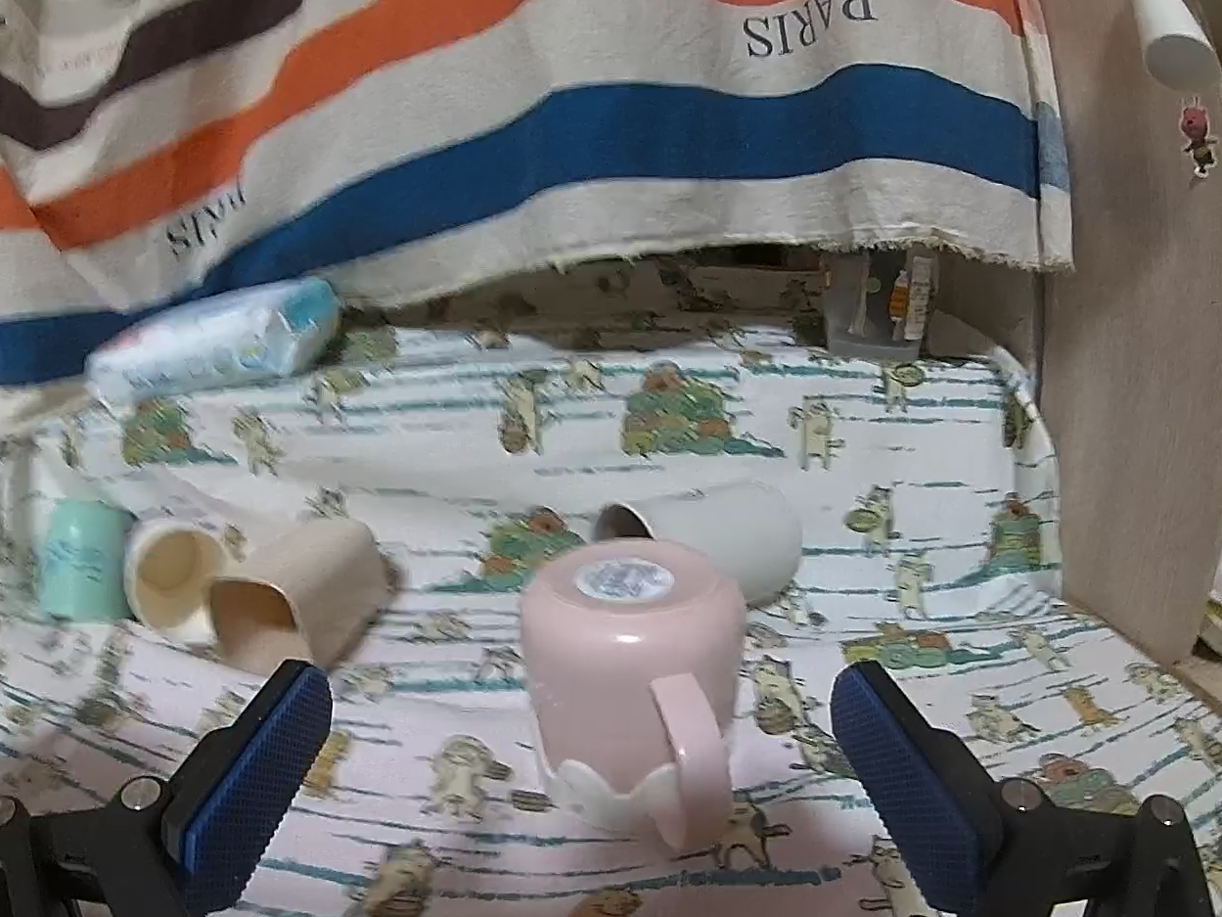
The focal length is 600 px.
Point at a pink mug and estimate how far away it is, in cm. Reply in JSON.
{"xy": [634, 632], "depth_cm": 18.5}
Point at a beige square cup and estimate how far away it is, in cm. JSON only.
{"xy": [308, 592], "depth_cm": 29.2}
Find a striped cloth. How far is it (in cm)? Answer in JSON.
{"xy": [400, 62], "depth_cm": 33.3}
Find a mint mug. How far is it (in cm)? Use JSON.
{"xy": [85, 539], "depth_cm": 33.3}
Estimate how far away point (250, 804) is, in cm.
7.2
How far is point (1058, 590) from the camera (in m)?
0.353
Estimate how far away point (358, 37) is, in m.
0.327
